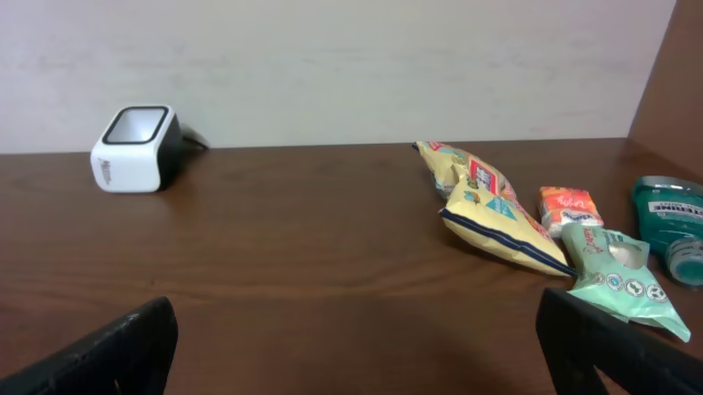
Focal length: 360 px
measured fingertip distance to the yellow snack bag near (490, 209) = 10.3 inches.
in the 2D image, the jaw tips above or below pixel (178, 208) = Below.
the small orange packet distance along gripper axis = 11.1 inches.
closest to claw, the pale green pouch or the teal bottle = The pale green pouch.
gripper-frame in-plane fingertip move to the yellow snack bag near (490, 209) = Right 5.0 inches and down 2.9 inches.
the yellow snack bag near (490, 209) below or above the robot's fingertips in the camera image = Above.
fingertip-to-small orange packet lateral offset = Right 9.6 inches.
